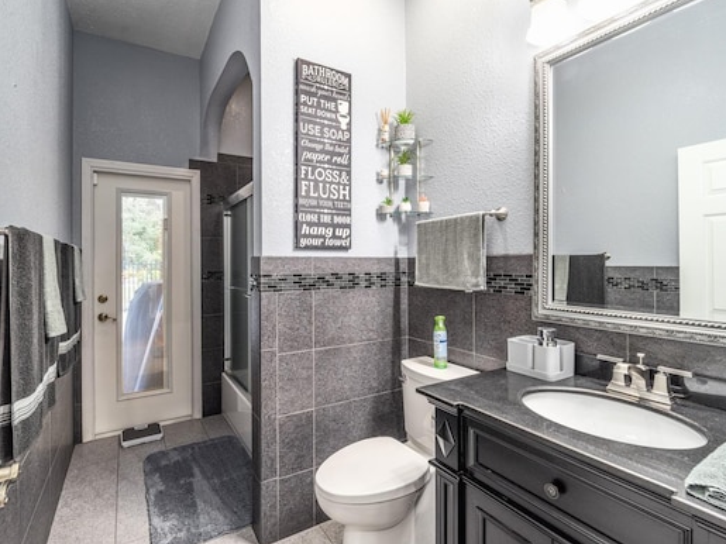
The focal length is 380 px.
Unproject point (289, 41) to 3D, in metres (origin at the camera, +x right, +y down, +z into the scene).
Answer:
(-0.35, -1.07, 1.74)

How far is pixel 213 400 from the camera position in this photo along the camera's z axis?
9.83 ft

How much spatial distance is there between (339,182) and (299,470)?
1388 mm

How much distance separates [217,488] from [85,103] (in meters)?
2.72

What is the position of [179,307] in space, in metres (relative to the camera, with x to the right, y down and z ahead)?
(-1.45, 0.28, 2.88)

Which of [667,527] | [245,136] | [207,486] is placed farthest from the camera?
[245,136]

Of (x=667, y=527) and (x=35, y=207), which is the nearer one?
(x=667, y=527)

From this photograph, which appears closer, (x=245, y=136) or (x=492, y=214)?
(x=492, y=214)

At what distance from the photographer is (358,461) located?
153 cm

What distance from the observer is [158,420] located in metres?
2.82

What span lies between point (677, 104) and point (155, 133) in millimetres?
3078

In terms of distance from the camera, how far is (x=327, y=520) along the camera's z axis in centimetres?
186

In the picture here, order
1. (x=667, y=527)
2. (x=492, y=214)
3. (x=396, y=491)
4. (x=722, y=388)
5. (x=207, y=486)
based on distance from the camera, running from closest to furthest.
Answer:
1. (x=667, y=527)
2. (x=722, y=388)
3. (x=396, y=491)
4. (x=492, y=214)
5. (x=207, y=486)

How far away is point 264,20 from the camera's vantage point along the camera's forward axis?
66.2 inches

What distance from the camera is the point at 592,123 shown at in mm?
1380

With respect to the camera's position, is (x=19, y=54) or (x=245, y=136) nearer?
(x=19, y=54)

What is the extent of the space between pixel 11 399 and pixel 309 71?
5.47 ft

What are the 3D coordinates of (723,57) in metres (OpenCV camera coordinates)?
(0.97, -0.58, 1.10)

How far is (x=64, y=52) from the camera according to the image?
213 centimetres

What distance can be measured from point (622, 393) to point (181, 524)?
1.94 metres

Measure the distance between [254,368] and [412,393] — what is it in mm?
742

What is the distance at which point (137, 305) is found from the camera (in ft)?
9.04

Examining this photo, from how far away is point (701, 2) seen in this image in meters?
1.14
